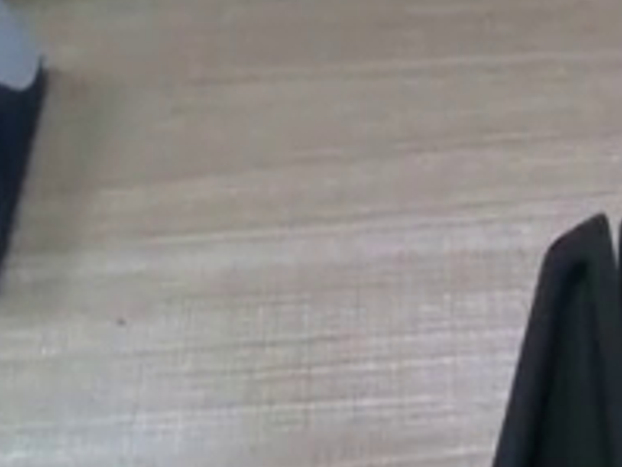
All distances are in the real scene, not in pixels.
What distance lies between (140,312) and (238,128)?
77mm

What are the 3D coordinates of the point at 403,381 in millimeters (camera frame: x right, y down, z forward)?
(27, 43, 305)

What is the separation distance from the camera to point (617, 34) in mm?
373

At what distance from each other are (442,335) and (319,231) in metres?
0.06

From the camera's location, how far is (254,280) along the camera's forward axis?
335 millimetres

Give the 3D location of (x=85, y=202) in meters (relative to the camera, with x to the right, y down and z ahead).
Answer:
(-0.070, -0.009, 0.364)

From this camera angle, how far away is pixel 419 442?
293mm

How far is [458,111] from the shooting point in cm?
36.3

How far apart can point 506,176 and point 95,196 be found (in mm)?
134

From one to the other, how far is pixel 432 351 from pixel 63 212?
0.13 metres

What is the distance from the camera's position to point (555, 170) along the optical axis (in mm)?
341

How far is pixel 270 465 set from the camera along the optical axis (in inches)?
11.66

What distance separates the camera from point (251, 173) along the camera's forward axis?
14.21 inches

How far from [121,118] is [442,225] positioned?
12.2cm

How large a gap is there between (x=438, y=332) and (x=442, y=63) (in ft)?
0.37

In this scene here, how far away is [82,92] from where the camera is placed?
15.63 inches

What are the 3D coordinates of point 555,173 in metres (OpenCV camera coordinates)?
(0.080, -0.020, 0.340)

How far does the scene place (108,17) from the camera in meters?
0.42
